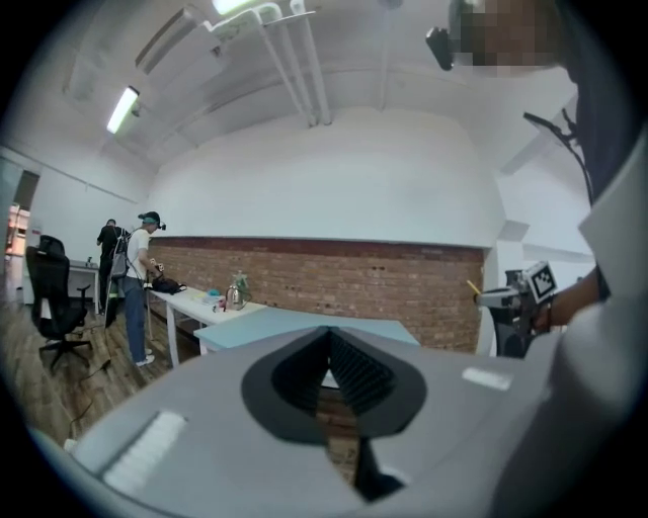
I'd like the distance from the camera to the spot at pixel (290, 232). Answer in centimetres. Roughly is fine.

128 centimetres

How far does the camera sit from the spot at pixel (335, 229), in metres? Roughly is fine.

1.20 metres

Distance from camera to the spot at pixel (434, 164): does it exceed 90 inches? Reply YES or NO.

NO

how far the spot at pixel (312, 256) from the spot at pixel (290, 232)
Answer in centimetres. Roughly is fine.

29 centimetres

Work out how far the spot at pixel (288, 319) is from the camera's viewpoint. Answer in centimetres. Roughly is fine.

107 centimetres

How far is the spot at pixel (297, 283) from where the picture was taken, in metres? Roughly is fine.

1.35 metres

